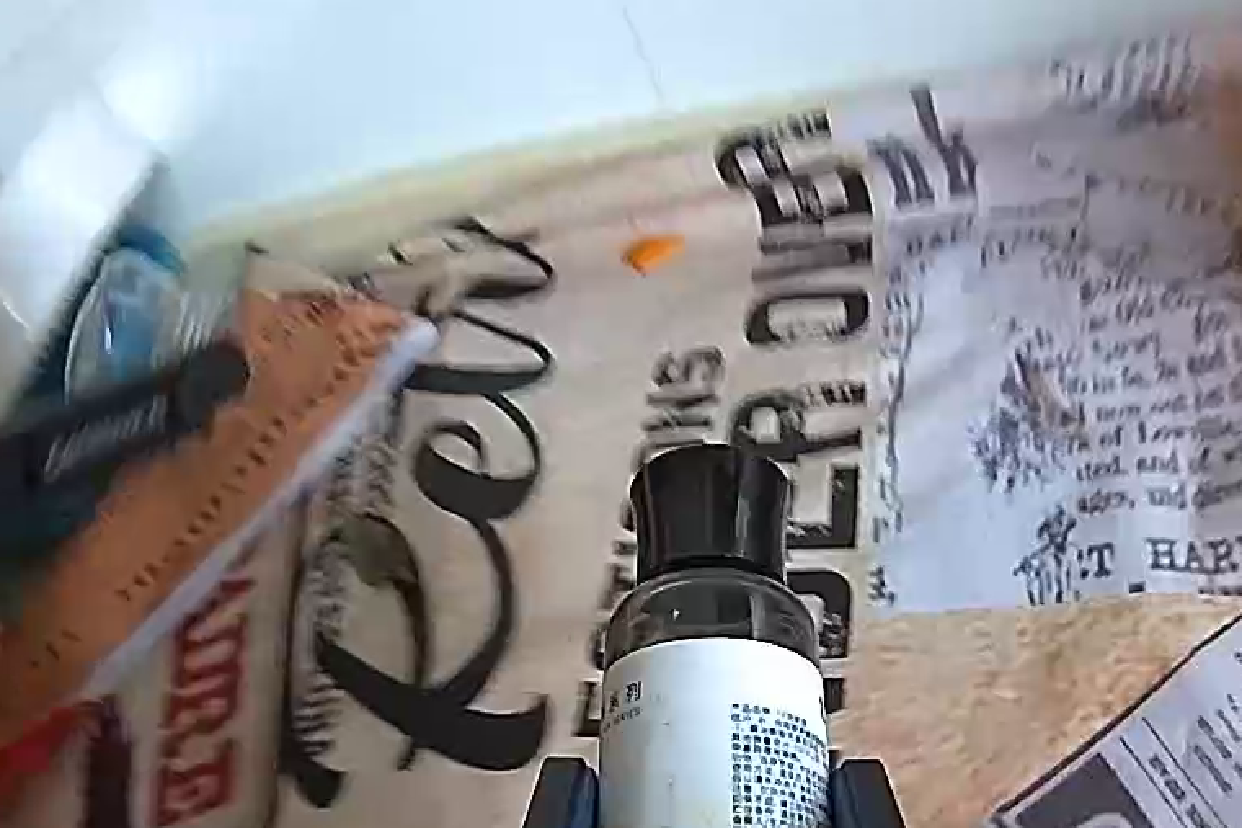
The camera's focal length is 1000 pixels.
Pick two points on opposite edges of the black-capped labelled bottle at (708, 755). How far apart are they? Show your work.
True size ≈ 2.7 cm
Edges: (601, 755), (828, 755)
Apparent size = 828 - 601 = 227 px
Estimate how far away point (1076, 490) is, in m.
0.243
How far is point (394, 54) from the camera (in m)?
0.348
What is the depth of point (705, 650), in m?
0.120
